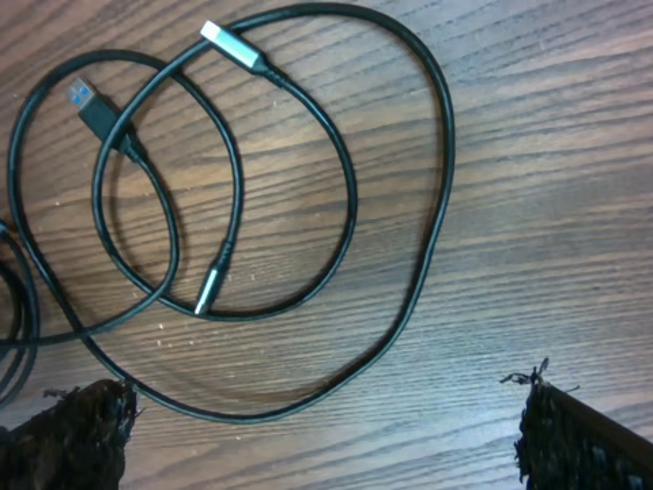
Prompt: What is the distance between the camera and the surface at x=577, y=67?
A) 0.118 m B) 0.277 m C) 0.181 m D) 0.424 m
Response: C

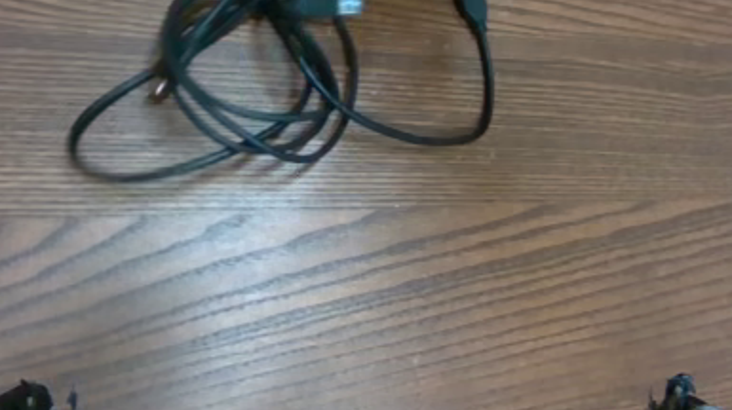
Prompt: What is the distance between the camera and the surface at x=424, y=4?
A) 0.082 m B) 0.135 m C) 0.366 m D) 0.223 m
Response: C

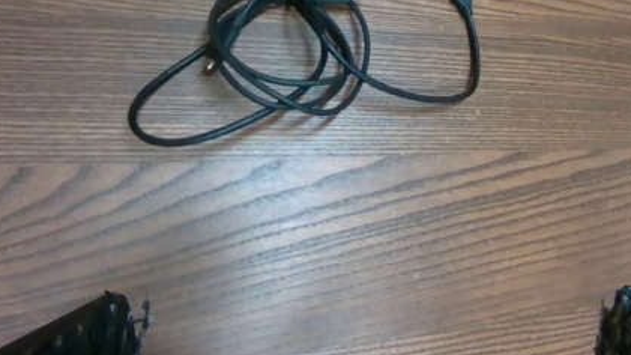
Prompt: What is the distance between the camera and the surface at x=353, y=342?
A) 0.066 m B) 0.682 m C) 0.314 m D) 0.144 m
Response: C

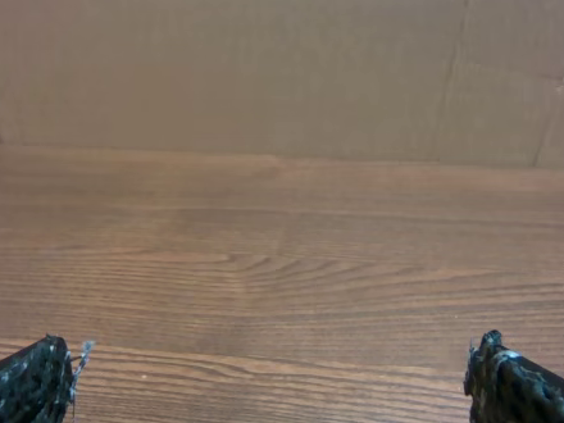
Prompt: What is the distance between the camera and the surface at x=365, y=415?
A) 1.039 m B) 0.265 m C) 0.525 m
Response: B

